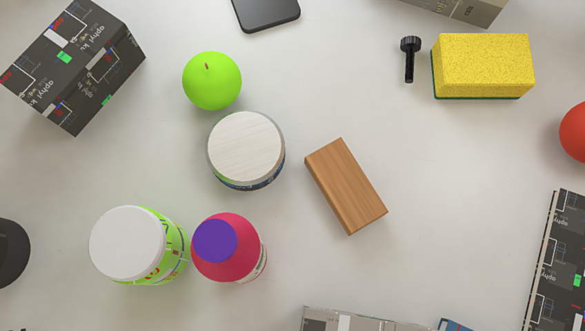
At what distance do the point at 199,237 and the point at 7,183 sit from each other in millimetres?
313

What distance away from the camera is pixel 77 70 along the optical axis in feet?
1.487

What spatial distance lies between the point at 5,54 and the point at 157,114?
203mm

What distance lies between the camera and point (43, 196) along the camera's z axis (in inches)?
19.47

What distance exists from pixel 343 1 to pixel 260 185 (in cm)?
25.7

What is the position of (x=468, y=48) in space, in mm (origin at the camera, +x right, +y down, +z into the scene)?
(194, -129, 499)

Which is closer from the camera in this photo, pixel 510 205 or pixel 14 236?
pixel 14 236

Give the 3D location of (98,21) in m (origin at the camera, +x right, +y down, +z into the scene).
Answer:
(-0.201, -0.150, 0.468)

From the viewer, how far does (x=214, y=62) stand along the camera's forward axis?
473mm

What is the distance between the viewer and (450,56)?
19.55 inches

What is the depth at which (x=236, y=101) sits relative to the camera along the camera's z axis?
0.525 m

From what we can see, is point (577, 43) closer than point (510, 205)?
No

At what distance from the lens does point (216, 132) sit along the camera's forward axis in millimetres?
477

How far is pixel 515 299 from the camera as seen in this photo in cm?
46.8

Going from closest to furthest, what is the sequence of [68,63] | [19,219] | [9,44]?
1. [68,63]
2. [19,219]
3. [9,44]

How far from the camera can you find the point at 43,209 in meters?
0.491

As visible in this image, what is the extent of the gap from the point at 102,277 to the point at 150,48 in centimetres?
26.8
